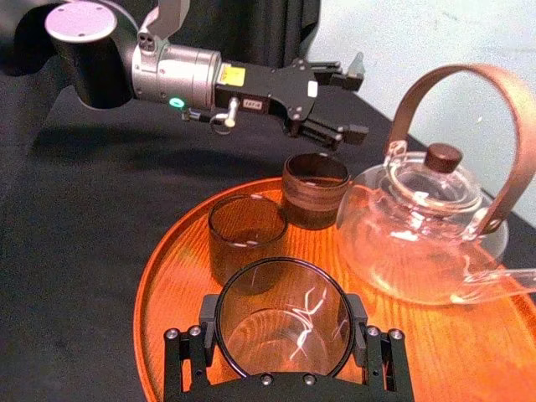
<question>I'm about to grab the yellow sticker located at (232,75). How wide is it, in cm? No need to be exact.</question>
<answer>2 cm.</answer>
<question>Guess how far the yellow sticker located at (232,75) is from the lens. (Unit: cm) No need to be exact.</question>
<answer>32 cm.</answer>
